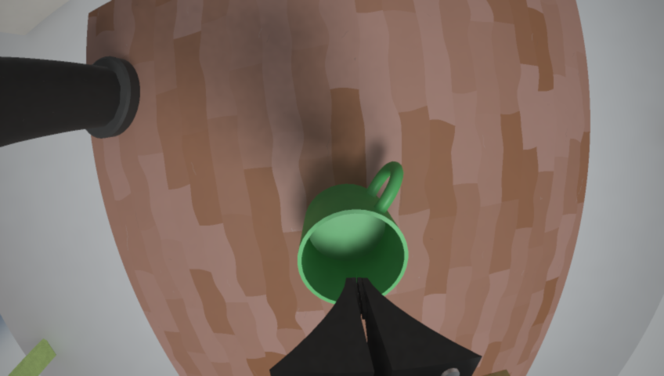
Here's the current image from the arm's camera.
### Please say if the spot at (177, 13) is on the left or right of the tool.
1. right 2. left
2

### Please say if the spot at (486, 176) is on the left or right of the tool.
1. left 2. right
2

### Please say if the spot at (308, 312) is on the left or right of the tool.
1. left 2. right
1

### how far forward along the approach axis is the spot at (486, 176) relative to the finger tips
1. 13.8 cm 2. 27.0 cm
1

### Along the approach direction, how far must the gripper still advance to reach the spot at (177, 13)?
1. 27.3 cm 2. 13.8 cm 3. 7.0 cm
2

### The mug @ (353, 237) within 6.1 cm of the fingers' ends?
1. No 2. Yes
1

